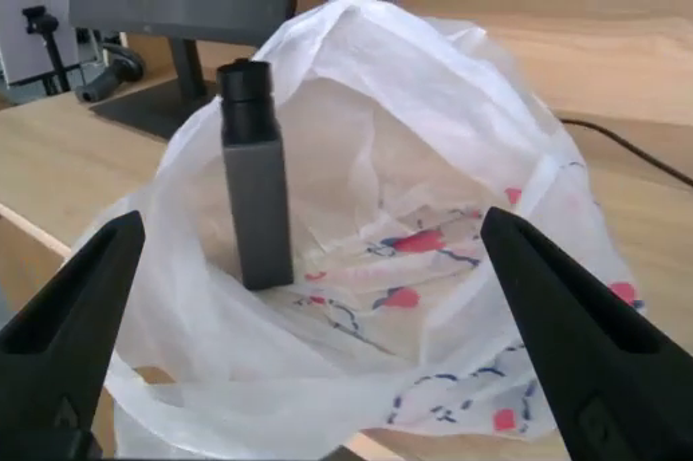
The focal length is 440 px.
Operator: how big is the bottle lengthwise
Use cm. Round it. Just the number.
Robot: 14
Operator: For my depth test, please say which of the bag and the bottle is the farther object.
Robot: bottle
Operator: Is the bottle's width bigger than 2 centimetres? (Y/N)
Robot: Y
